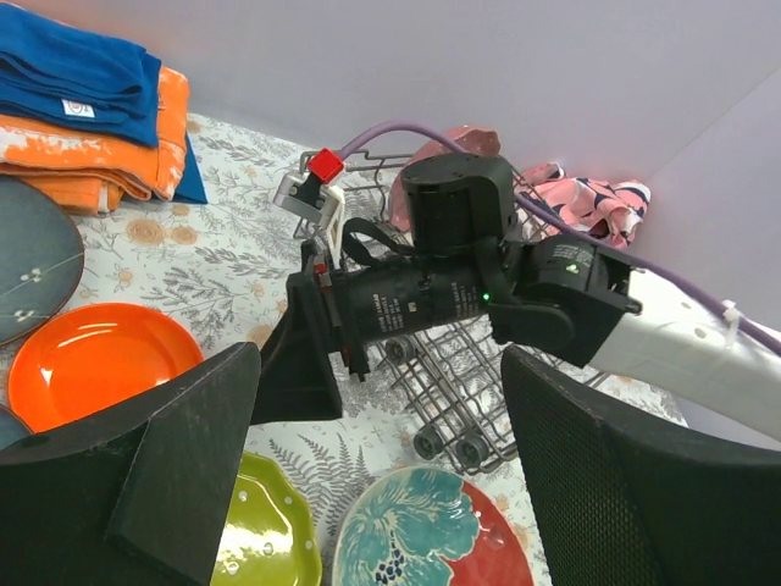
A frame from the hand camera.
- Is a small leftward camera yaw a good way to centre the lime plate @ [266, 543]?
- Yes
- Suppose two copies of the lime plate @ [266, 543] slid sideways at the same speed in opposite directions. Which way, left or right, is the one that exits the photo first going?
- Left
